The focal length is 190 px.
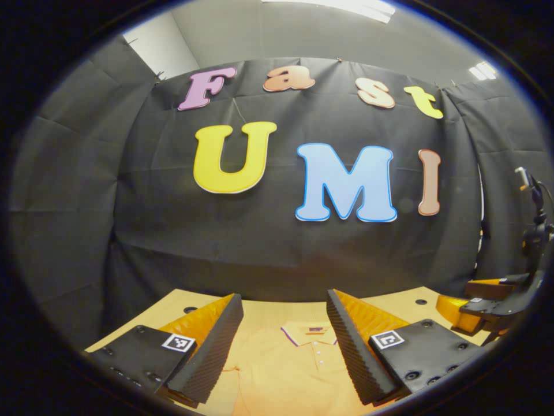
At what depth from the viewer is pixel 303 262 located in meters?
0.672

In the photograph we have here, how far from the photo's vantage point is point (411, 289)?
0.621 metres

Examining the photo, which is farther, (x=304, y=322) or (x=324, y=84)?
(x=324, y=84)

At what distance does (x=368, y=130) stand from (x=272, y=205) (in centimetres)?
58.1

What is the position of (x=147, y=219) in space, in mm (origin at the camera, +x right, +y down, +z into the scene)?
(-604, 54, 703)

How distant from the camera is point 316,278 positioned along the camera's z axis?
2.193 ft

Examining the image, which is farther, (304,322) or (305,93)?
(305,93)

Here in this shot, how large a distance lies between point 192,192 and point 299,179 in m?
0.439

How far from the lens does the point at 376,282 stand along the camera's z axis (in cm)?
65.6

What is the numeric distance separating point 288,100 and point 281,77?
0.261 meters

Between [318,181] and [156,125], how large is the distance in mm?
978

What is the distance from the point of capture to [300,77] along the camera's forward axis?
2.581 ft

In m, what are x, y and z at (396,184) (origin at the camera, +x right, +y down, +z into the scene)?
(0.512, -0.121, 0.666)

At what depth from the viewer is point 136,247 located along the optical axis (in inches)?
27.21

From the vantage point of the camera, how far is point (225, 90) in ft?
2.619

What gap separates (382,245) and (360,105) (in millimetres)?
746

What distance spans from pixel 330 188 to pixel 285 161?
0.696 ft

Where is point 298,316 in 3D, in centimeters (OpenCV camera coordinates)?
(7.2, 42.6, 53.1)

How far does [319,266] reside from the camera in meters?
0.669

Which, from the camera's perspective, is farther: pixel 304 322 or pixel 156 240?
pixel 156 240

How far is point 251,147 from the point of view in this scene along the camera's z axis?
0.724 meters
